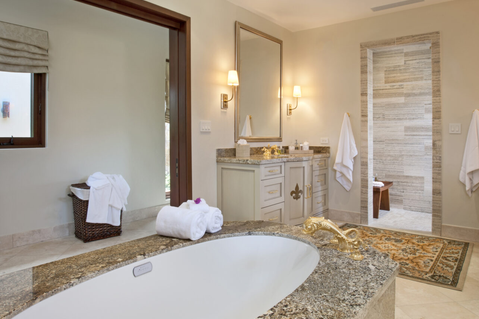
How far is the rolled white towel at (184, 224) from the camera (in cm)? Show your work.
Edges: (156, 218), (206, 227)
Physical span ≈ 25.0 cm
Apparent span = √((206 - 156)² + (227 - 218)²) = 51 px
Focal length ≈ 360 px
Depth = focal length · physical span / apparent span = 360 · 25.0 / 51 = 176.5 cm
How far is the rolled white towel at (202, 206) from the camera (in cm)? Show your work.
Edges: (188, 200), (220, 229)
Physical span ≈ 22.8 cm
Apparent span = √((220 - 188)² + (229 - 200)²) = 43 px
Depth = focal length · physical span / apparent span = 360 · 22.8 / 43 = 190.9 cm
